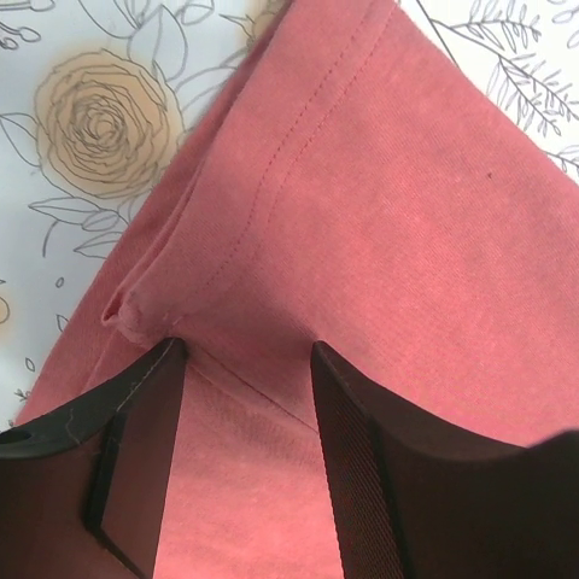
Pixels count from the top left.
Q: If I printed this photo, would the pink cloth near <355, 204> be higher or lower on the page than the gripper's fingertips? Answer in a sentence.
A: The pink cloth near <355, 204> is higher in the photo.
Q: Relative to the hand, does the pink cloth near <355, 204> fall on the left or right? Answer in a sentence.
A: The lateral correction needed for the pink cloth near <355, 204> is to the right.
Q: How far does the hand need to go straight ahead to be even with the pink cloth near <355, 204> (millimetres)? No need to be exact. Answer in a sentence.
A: Depth-wise, along the approach, the pink cloth near <355, 204> lies in front of the fingers by 26 millimetres.
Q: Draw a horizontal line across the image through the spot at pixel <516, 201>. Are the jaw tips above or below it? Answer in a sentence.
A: The jaw tips appear below the spot at pixel <516, 201> in the image.
